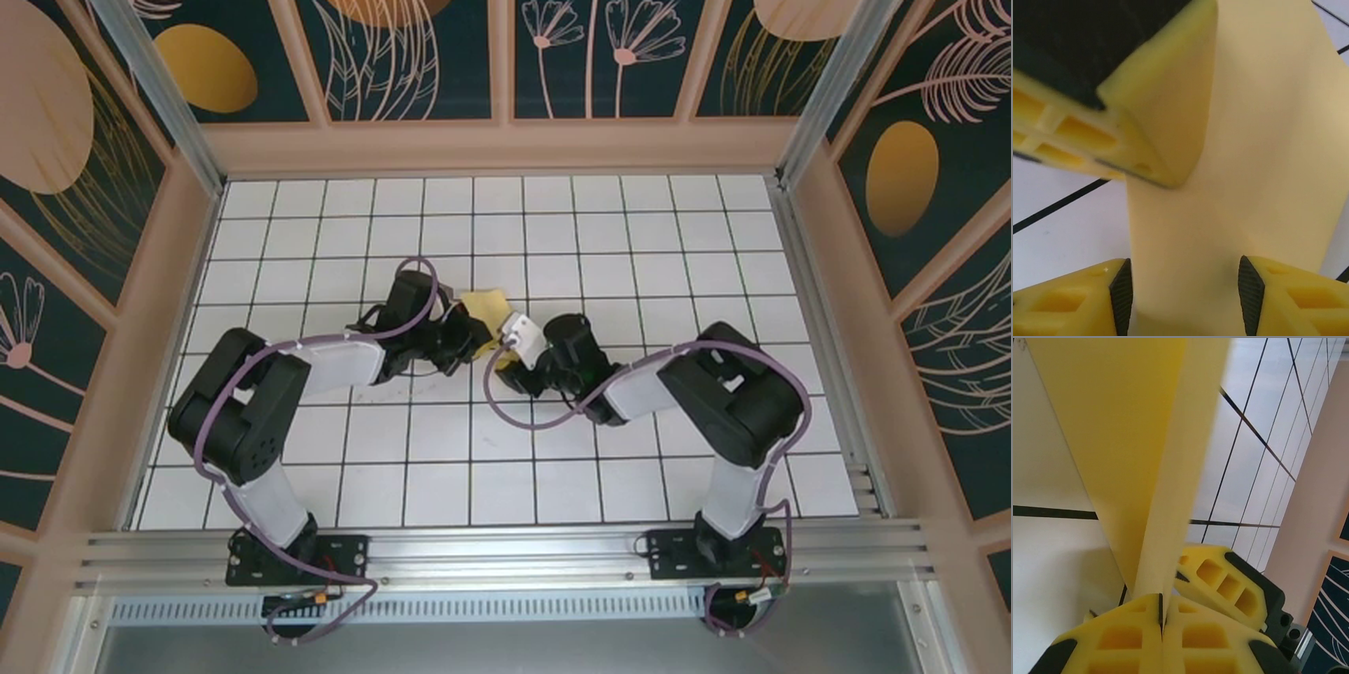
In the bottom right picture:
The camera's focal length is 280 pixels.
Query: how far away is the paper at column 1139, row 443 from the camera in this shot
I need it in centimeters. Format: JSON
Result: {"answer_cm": 14.4}
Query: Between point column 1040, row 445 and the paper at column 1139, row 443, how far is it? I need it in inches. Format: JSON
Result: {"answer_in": 2.2}
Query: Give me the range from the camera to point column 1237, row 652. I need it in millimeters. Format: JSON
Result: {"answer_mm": 60}
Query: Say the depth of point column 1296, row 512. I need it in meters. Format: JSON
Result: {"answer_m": 0.657}
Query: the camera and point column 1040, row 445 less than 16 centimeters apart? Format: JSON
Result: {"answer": true}
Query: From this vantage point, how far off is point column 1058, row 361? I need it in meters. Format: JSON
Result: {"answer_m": 0.095}
